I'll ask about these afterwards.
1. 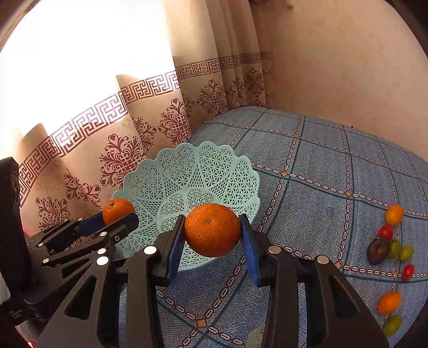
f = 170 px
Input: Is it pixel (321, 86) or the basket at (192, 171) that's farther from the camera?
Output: Pixel (321, 86)
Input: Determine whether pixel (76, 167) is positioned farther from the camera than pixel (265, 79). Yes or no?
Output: No
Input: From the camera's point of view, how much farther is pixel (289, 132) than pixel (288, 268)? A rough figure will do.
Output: 0.29 m
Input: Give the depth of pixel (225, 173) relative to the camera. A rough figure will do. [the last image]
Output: 0.26 m
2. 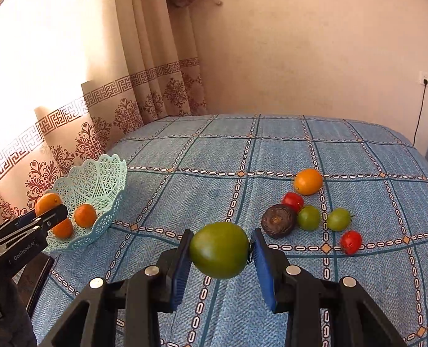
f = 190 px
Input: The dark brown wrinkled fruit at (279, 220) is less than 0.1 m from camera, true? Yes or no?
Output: No
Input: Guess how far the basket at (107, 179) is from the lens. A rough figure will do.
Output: 0.32 m
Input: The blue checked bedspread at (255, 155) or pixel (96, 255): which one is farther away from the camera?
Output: The blue checked bedspread at (255, 155)
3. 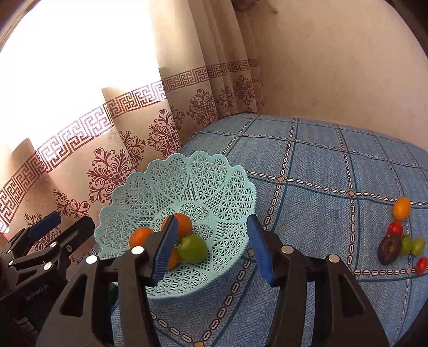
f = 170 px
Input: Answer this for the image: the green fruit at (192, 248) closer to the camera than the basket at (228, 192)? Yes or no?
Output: Yes
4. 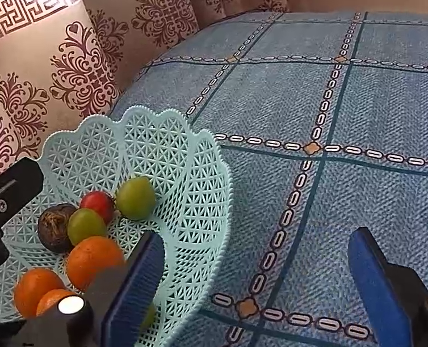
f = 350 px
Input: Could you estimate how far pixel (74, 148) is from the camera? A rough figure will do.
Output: 0.28 m
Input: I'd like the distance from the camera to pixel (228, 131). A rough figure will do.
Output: 0.29 m
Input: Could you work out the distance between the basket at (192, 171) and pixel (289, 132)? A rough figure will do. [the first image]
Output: 0.24 m
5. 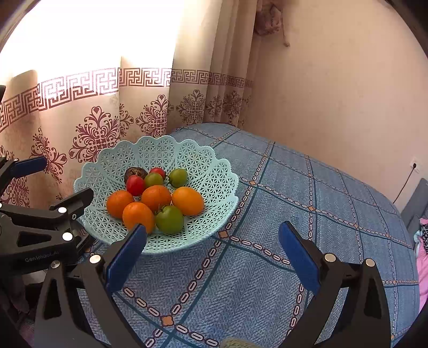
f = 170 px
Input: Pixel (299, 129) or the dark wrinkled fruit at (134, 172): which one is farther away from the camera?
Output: Pixel (299, 129)
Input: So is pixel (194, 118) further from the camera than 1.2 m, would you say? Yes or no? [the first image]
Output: No
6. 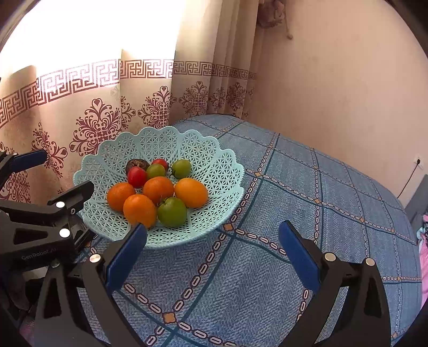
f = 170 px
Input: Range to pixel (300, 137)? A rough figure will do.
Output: 1.00 m
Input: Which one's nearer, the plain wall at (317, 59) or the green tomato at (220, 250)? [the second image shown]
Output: The green tomato
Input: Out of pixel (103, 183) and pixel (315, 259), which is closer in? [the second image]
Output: Pixel (315, 259)
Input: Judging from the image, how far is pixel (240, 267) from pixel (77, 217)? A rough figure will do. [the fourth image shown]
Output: 0.11 m
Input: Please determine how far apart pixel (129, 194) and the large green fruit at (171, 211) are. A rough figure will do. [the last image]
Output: 0.06 m
